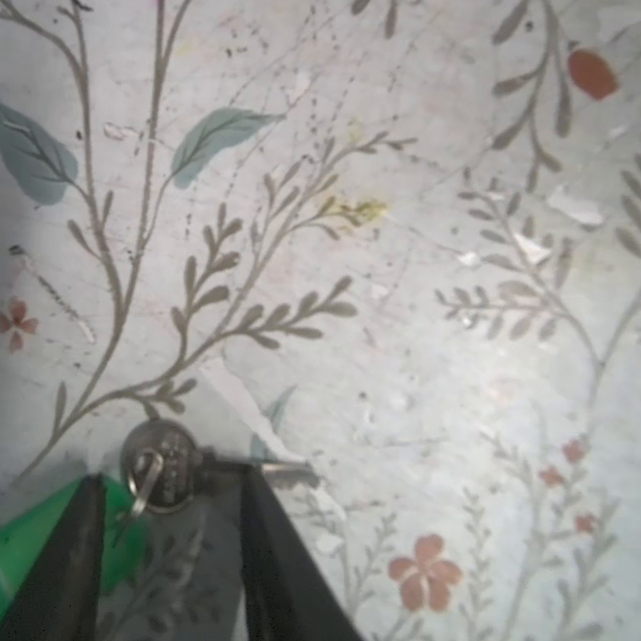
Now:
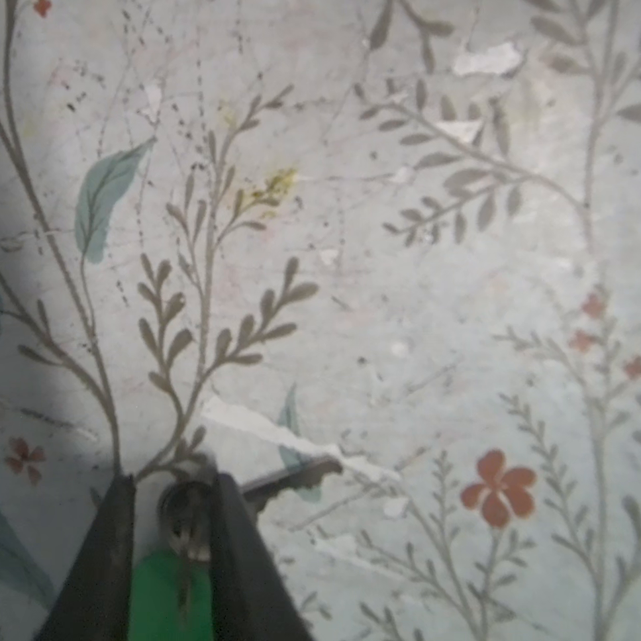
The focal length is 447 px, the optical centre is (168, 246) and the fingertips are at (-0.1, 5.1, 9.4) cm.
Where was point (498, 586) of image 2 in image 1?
out of view
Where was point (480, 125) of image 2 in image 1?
[548, 254]
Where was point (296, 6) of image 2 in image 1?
[449, 82]
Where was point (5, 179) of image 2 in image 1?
[141, 76]
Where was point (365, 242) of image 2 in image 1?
[414, 296]
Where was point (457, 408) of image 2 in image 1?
[423, 481]
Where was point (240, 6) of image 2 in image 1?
[406, 56]
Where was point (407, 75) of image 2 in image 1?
[510, 183]
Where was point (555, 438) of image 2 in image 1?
[492, 551]
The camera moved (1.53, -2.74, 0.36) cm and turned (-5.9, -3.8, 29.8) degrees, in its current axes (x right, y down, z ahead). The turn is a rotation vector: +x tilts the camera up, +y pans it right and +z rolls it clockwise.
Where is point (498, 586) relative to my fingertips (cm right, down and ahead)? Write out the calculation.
Match in image 1: out of view, so can't triangulate
Depth by eye ≈ 9.1 cm
Right of the camera ≈ 6.8 cm
Down from the camera ≈ 6.5 cm
From the fingertips = (right, down, depth) - fingertips = (6.8, 6.5, 9.1) - (-0.1, 5.1, 9.4) = (6.9, 1.4, -0.3) cm
Between the fingers? no
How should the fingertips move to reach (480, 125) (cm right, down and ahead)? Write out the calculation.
Match in image 1: (548, 254)
Lens distortion: small
With the camera's turn undone = (548, 254) rotated by (5.9, 3.8, -29.8) degrees = (549, -6)
Disparity in y = -6 - 125 = -131 px
Pixels from centre = -6 - 246 = -252 px
Depth = (focal length × move down - pixels from centre × move ahead) / disparity = (447 × (-2.74) - (-252) × 0.36) / (-131) = (-1224.78 - (-90.72)) / (-131) = -1134.06 / (-131) = 8.7 cm
Right of the camera = (x - centre x) × depth / focal length = (480 - 168) × 8.7 / 447 = 6.1 cm
Down from the camera = (y - centre y) × depth / focal length = (125 - 246) × 8.7 / 447 = -2.4 cm
From the fingertips = (right, down, depth) - fingertips = (6.1, -2.4, 8.7) - (-0.1, 5.1, 9.4) = (6.2, -7.5, -0.7) cm
Between the fingers? no
